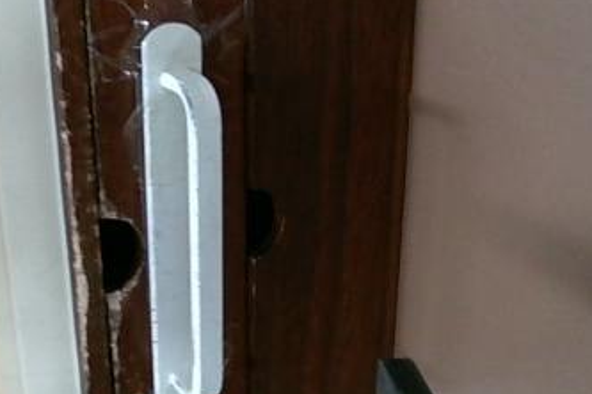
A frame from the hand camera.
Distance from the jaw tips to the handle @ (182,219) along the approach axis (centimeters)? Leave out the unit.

16.8

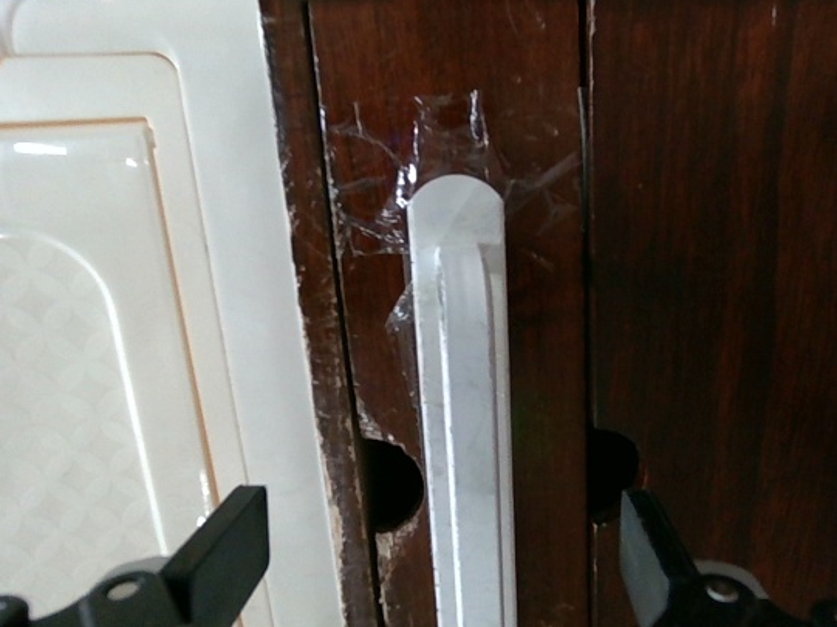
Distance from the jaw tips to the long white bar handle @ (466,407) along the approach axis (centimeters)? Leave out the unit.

1.2

